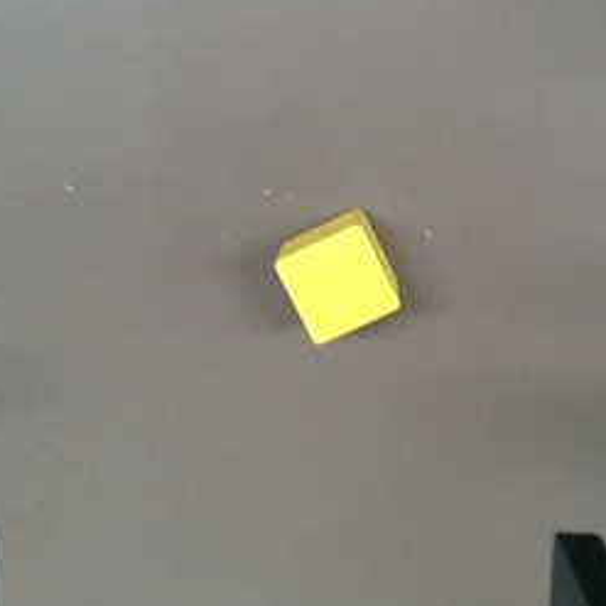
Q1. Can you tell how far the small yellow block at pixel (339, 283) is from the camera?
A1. From the viewpoint of this photo, the small yellow block at pixel (339, 283) is 480 millimeters away.

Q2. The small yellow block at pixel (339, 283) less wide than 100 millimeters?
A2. yes

